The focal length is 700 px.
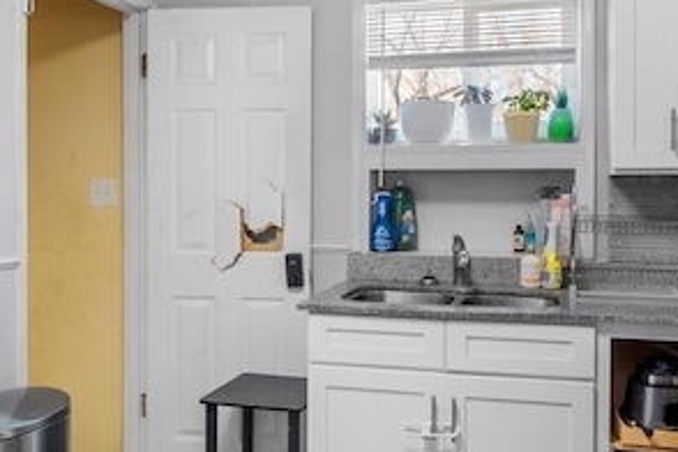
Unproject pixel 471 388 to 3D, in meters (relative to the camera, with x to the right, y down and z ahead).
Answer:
(0.43, 0.52, 2.23)

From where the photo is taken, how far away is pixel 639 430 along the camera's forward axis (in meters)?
2.11

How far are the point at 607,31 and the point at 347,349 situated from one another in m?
1.53

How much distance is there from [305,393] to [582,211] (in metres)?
1.28

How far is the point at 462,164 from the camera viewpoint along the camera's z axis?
2.70 metres

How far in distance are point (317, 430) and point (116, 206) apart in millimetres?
1446

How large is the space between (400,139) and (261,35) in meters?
0.74

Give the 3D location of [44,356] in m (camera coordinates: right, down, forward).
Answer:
(-1.30, 0.58, 3.22)

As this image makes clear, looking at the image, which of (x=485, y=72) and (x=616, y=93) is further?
(x=485, y=72)

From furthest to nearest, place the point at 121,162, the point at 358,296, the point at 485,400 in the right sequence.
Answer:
the point at 121,162
the point at 358,296
the point at 485,400

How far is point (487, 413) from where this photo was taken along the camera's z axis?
222 centimetres

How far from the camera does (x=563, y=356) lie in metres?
2.16

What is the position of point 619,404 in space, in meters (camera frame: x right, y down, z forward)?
(0.93, 0.59, 2.25)

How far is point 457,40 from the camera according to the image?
2836mm

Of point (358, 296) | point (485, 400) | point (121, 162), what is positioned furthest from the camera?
point (121, 162)

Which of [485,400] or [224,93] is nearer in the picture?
[485,400]

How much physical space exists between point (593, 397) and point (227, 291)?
5.21ft

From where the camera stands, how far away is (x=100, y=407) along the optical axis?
10.6ft

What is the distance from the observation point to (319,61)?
3.00 m

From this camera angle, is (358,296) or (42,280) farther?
(42,280)

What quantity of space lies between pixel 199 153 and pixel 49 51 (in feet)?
2.89

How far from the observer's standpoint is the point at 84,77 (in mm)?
3239

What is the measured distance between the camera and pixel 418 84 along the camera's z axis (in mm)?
2904
